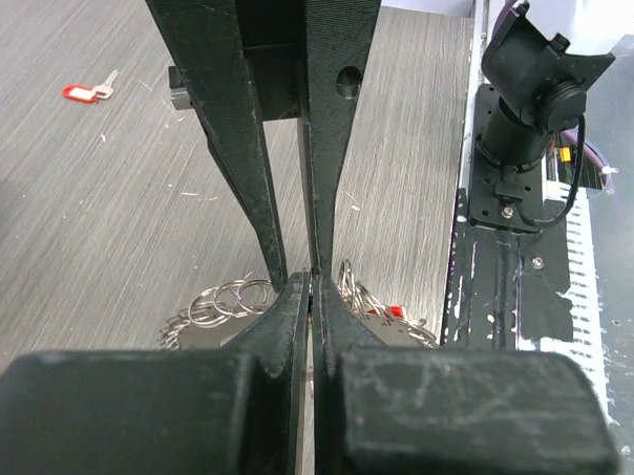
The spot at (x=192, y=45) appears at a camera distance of 4.2 inches.
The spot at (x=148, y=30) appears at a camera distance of 22.2 inches.
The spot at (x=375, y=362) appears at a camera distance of 1.3 inches.
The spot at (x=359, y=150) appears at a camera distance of 17.8 inches.
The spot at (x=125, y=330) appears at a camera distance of 13.9 inches.
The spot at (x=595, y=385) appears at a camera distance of 12.9 inches.
